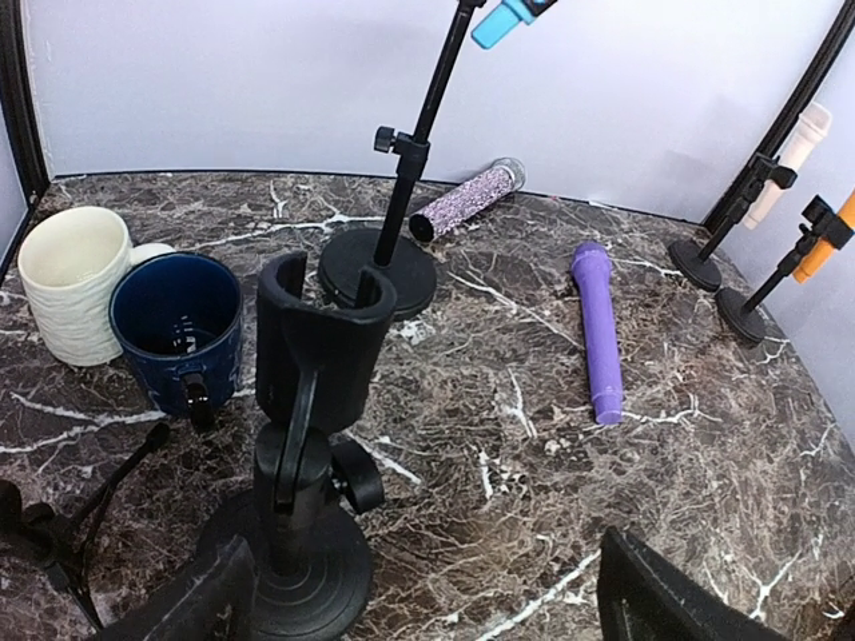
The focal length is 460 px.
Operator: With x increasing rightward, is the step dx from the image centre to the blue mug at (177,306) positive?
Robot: no
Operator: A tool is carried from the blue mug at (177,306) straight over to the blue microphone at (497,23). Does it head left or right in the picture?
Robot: right
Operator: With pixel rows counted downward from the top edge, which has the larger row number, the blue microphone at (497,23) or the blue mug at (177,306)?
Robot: the blue mug
